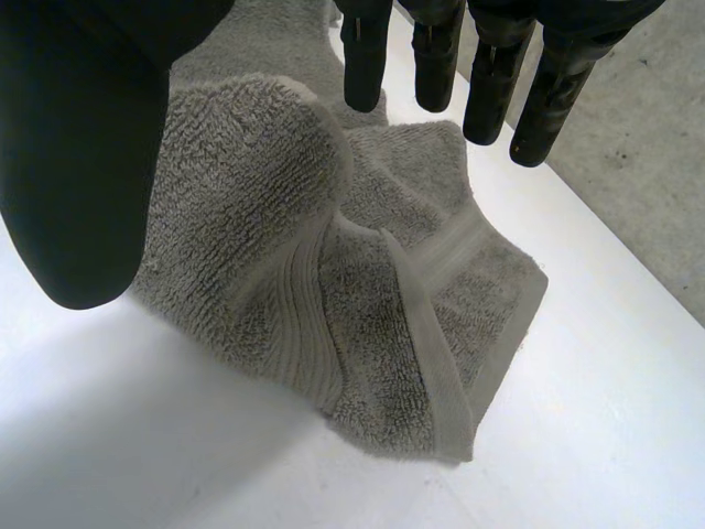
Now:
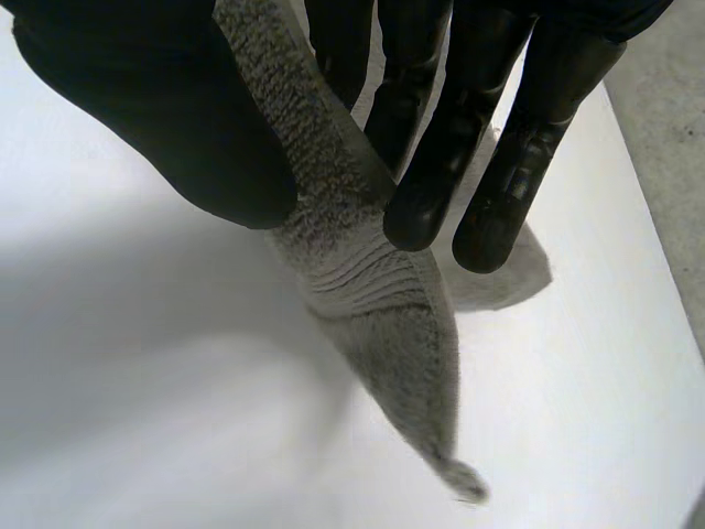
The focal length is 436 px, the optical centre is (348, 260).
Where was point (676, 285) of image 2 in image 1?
[685, 307]
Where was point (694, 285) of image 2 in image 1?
[702, 302]
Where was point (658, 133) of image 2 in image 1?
[594, 166]
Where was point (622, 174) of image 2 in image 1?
[581, 214]
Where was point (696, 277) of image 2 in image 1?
[700, 292]
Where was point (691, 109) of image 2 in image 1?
[614, 136]
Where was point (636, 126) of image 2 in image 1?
[569, 166]
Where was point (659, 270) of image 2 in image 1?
[663, 298]
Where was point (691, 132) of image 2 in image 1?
[624, 156]
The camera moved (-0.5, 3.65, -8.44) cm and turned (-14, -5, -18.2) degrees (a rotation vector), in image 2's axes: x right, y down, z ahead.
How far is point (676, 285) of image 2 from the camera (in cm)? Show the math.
Same point in image 1: (685, 307)
Lens distortion: small
Corrected for the turn = (685, 307) rotated by (14, 5, 18.2) degrees = (722, 316)
Disparity in x = 722 - 676 = 46 px
Pixels from centre = 722 - 348 = 374 px
Depth = (focal length × move right - pixels from centre × move ahead) / disparity = (436 × (-0.5) - 374 × (-8.44)) / 46 = (-218 - (-3156.56)) / 46 = 2938.56 / 46 = 63.9 cm
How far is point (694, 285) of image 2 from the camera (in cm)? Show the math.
Same point in image 1: (702, 302)
Lens distortion: small
Corrected for the turn = (702, 302) rotated by (14, 5, 18.2) degrees = (743, 317)
Disparity in x = 743 - 694 = 49 px
Pixels from centre = 743 - 348 = 395 px
Depth = (focal length × move right - pixels from centre × move ahead) / disparity = (436 × (-0.5) - 395 × (-8.44)) / 49 = (-218 - (-3333.8)) / 49 = 3115.8 / 49 = 63.6 cm
